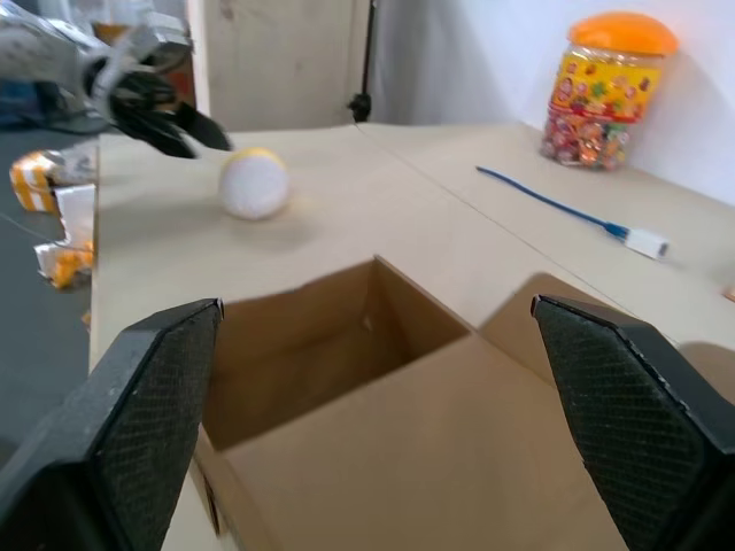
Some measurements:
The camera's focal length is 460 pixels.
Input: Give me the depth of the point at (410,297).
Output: 27.4 cm
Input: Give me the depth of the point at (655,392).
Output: 6.4 cm
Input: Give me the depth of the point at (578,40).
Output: 69.8 cm
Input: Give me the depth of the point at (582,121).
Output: 71.4 cm
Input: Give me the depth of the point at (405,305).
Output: 27.8 cm
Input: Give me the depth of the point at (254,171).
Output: 45.7 cm
